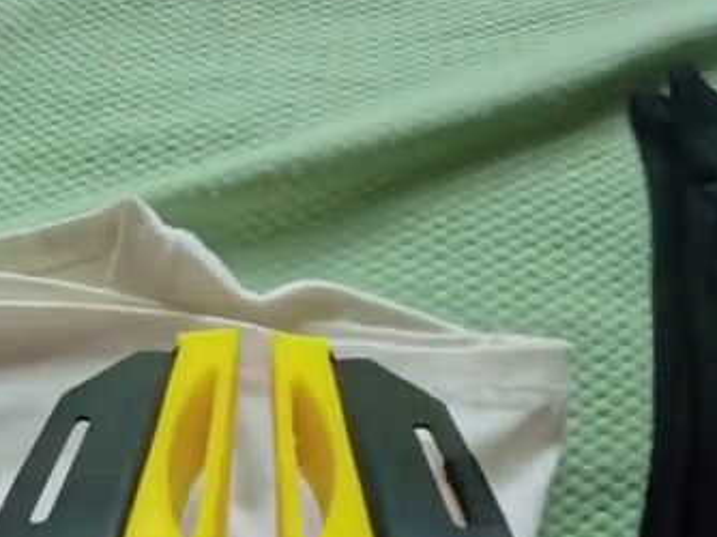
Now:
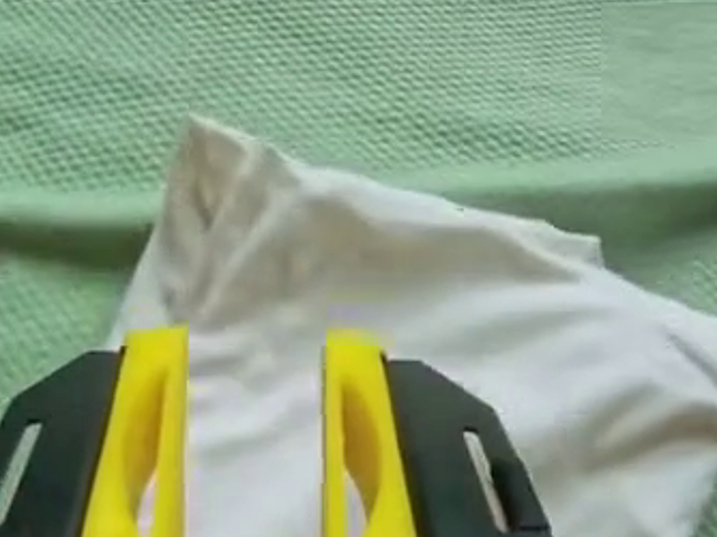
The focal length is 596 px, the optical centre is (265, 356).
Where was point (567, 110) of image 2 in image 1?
[242, 97]
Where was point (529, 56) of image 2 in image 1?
[205, 51]
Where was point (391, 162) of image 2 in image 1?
[29, 203]
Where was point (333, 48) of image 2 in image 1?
out of view
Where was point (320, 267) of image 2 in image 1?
out of view
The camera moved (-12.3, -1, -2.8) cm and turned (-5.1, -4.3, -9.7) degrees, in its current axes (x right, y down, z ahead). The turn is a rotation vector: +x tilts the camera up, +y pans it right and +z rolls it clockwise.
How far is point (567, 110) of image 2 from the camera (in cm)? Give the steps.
In image 1: (242, 97)
Lens distortion: too large to triangulate
Depth: about 26.4 cm
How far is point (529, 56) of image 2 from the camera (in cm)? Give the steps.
In image 1: (205, 51)
Lens distortion: too large to triangulate
Depth: about 27.7 cm
